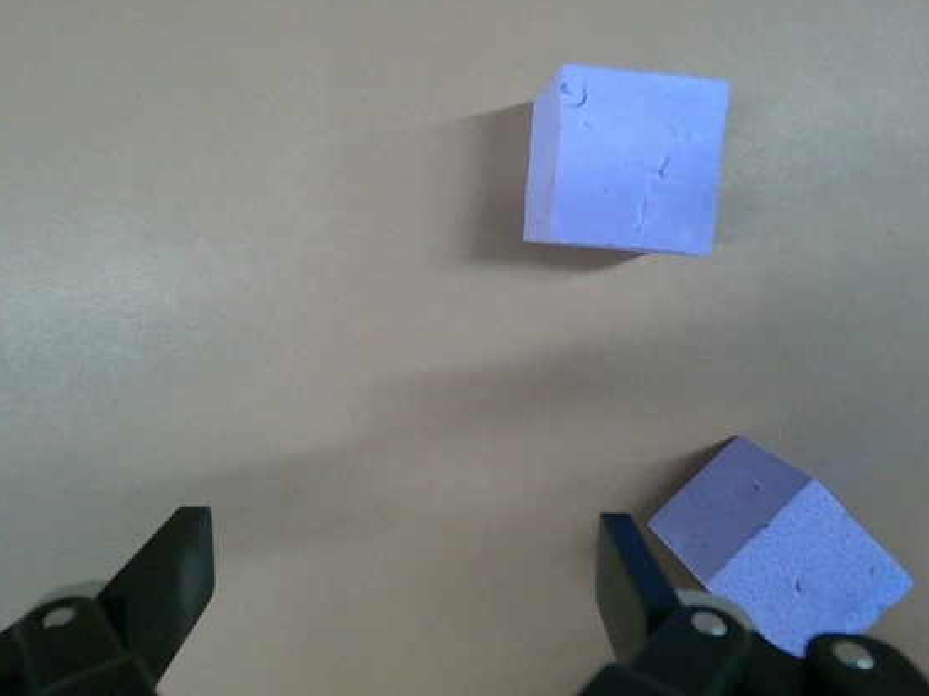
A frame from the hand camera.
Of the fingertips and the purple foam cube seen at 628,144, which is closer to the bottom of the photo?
The fingertips.
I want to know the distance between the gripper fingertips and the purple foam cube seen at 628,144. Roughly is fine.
~0.15 m.
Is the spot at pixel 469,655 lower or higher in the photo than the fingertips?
Lower.
